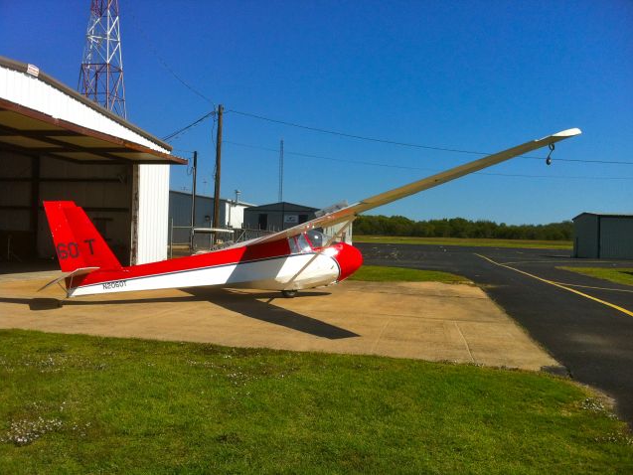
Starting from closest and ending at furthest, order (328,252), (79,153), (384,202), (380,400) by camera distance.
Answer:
(380,400) < (384,202) < (328,252) < (79,153)

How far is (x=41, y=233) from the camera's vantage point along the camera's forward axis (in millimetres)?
21595

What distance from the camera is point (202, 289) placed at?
45.4 feet

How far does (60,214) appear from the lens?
9.49 m

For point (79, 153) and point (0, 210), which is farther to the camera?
point (0, 210)

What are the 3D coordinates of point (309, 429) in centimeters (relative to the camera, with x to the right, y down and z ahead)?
(-6, 178, 411)

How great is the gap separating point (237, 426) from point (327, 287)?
11025 mm

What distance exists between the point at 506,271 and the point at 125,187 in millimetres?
20247

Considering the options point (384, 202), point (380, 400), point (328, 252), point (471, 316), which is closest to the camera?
point (380, 400)

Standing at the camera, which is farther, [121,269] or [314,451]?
[121,269]

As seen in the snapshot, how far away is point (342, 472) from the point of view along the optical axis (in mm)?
3369

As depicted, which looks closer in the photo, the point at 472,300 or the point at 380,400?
the point at 380,400

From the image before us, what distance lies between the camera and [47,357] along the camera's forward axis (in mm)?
6128

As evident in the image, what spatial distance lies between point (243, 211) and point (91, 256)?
4577 cm

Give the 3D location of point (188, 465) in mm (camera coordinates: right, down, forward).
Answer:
(-983, 1751, 3413)

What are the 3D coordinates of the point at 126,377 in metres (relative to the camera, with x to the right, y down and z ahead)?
(-2.27, 1.67, 5.33)

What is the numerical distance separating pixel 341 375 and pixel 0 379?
3990 mm

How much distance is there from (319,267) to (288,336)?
14.8 ft

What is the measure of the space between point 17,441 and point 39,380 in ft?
5.23

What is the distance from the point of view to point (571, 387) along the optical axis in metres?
5.64

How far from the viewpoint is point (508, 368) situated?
6.45 m

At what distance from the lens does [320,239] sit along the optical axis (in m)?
12.6

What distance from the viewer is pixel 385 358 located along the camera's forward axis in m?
6.59
